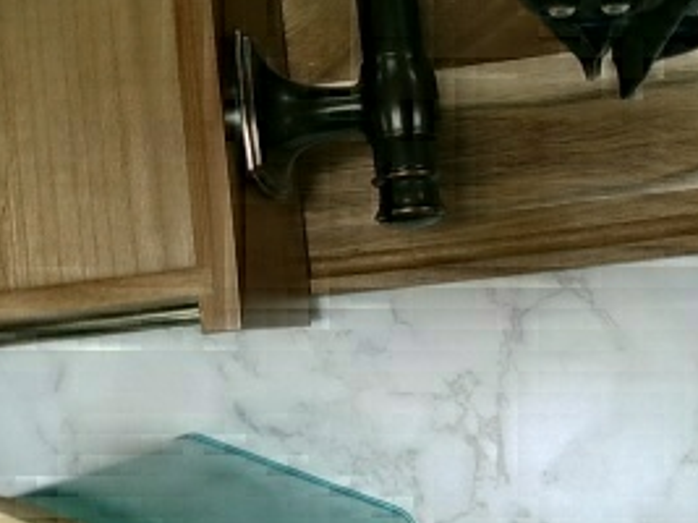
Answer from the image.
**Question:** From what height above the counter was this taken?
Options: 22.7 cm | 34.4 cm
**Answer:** 34.4 cm

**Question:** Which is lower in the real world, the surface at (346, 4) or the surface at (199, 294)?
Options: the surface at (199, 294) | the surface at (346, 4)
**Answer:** the surface at (346, 4)

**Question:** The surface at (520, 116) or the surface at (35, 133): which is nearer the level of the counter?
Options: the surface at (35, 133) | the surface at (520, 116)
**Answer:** the surface at (520, 116)

